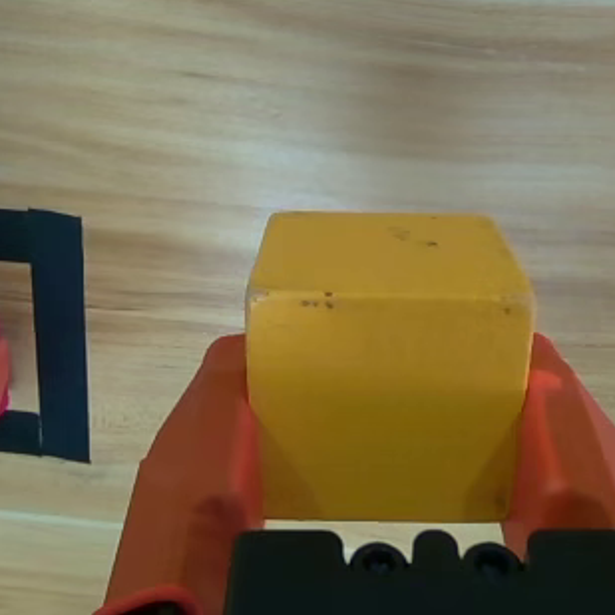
Q: Quick one: depth of the yellow cube at x=389, y=321?
A) 11 cm
B) 5 cm
A: A)
Q: What's the actual width across the yellow cube at x=389, y=321?
A) 8 cm
B) 17 cm
C) 4 cm
A: C)
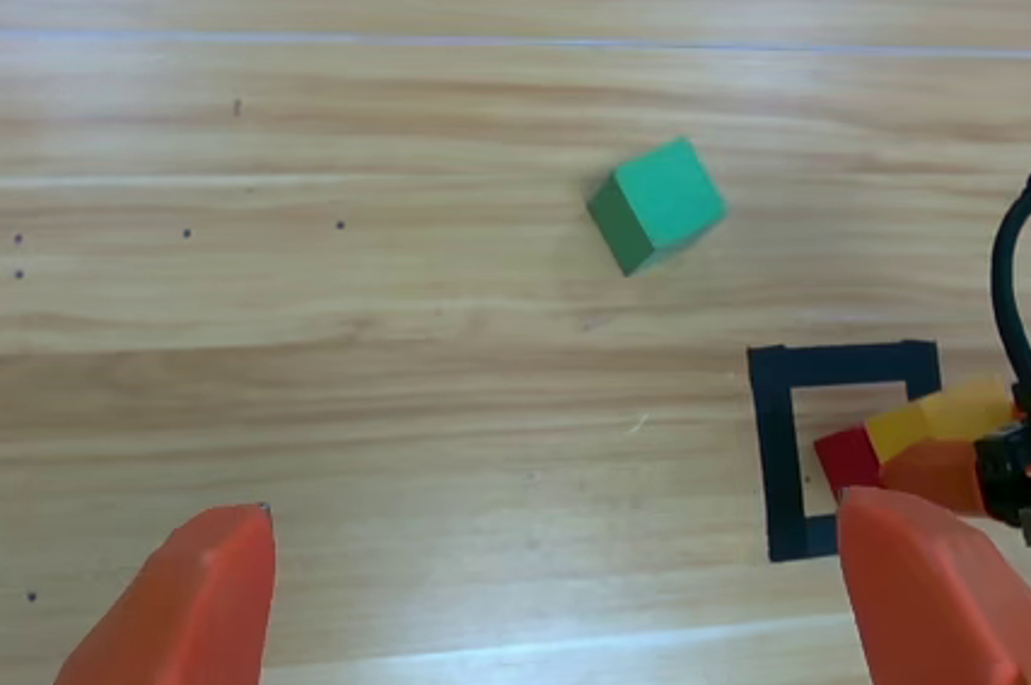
Q: Quick one: depth of the green cube at x=660, y=198?
A) 41 cm
B) 19 cm
A: A)
Q: What's the actual width across the green cube at x=660, y=198?
A) 5 cm
B) 35 cm
C) 10 cm
D) 19 cm
A: A)
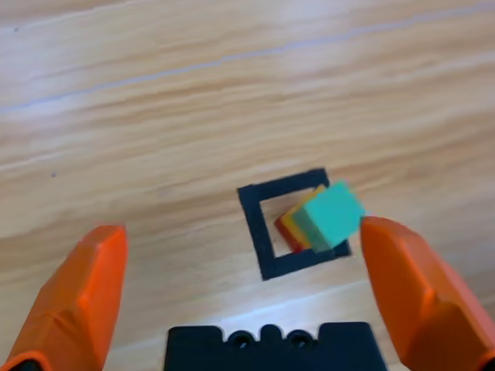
Q: Quick one: depth of the square at x=273, y=266?
A) 42 cm
B) 21 cm
A: A)
